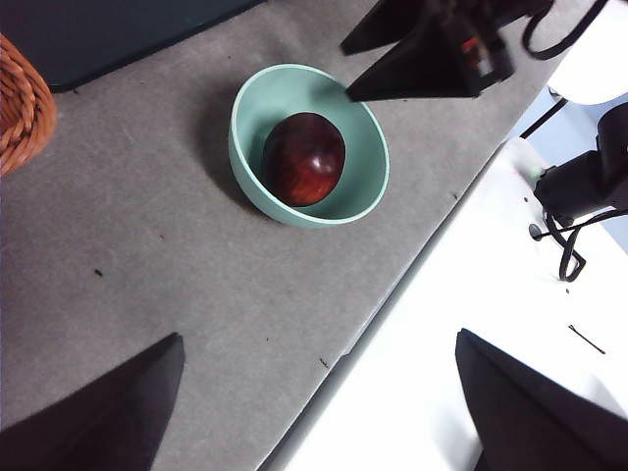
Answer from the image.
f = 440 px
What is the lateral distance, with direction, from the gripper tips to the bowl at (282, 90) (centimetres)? left by 3.0cm
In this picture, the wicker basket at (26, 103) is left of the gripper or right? left
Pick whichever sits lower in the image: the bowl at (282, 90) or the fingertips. the fingertips
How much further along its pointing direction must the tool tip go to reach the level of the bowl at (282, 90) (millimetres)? about 245mm
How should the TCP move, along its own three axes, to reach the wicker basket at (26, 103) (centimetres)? left by 14.3cm, then up by 5.5cm, then forward by 11.9cm
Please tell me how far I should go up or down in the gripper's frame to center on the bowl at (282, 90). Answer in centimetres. up by 5.6cm
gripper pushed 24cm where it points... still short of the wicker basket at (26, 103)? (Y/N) N
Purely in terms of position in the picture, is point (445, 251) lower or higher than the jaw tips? higher
